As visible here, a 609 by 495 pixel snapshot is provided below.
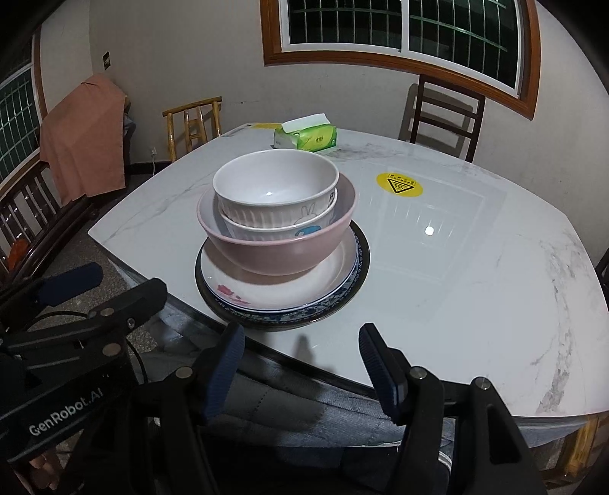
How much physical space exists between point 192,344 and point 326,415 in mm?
215

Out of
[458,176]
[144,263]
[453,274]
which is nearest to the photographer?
[453,274]

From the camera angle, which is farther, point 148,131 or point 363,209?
point 148,131

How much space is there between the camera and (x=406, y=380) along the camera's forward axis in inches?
2.75

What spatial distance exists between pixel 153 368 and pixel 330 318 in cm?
21.4

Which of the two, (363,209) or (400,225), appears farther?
(363,209)

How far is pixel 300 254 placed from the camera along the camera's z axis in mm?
180

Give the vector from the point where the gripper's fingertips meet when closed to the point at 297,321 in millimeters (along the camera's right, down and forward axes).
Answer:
(-4, 14, 69)

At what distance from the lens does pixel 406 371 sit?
0.075 m

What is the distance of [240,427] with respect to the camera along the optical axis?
0.570 feet

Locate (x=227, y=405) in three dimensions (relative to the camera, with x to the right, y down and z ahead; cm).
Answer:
(-6.8, 13.2, 18.1)

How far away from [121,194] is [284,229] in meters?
2.443

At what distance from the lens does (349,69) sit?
885 mm

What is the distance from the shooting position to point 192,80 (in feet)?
3.735

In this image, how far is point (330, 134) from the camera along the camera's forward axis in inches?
20.45

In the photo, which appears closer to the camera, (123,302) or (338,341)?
(123,302)

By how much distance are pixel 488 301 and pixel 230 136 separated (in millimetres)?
818

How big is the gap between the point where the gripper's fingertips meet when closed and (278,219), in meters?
0.084

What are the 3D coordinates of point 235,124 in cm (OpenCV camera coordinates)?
(-44.1, -93.8, 133.6)

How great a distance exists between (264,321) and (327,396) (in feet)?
0.305

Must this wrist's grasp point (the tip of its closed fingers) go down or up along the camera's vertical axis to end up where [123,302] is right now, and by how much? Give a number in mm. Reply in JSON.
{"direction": "up", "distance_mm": 19}

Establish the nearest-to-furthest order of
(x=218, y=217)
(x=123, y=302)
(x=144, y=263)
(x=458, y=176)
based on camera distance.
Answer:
(x=123, y=302), (x=218, y=217), (x=144, y=263), (x=458, y=176)

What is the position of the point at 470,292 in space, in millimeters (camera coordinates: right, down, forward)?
(220, 38, 243)

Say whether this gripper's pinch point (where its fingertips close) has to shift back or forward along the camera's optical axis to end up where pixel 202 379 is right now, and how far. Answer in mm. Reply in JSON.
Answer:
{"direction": "back", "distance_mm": 57}

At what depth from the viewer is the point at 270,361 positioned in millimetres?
218

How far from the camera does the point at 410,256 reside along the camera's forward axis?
0.288 meters

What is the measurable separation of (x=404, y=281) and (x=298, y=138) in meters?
0.394
